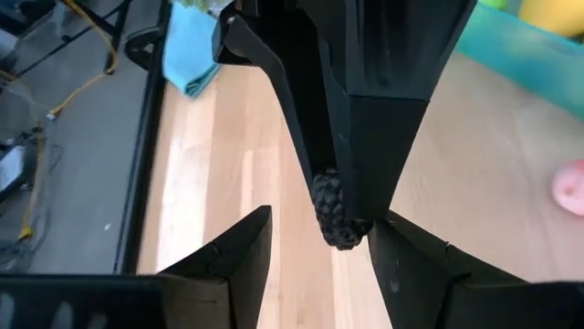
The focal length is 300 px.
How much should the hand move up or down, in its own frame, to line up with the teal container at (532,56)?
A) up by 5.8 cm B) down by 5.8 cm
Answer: A)
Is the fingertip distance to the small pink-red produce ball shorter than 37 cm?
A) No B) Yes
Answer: B)
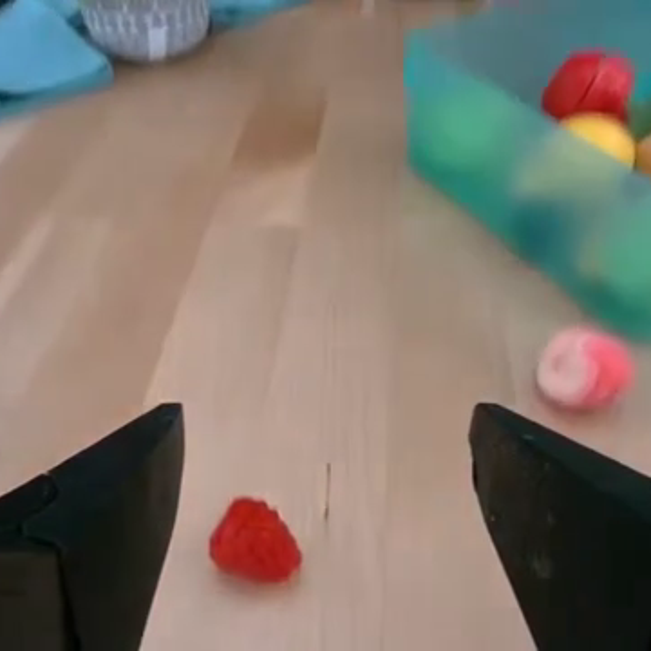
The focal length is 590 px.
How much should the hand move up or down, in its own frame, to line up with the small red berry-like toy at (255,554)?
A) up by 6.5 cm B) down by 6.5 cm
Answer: B)
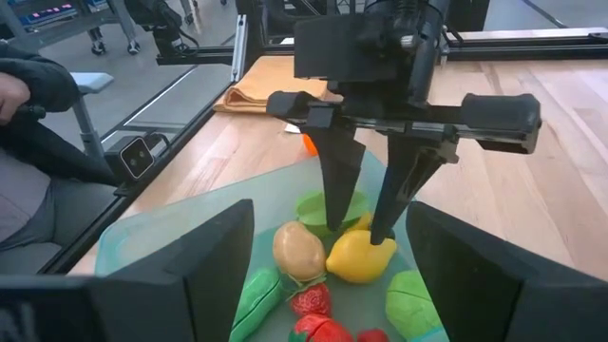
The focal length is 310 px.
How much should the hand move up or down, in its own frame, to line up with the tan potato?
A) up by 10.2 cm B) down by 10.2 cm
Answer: B)
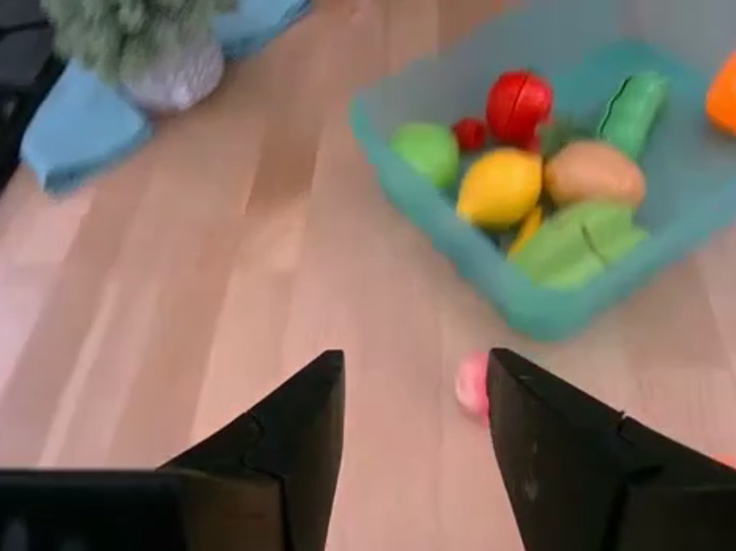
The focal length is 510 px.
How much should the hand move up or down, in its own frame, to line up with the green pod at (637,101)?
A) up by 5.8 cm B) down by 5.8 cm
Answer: A)
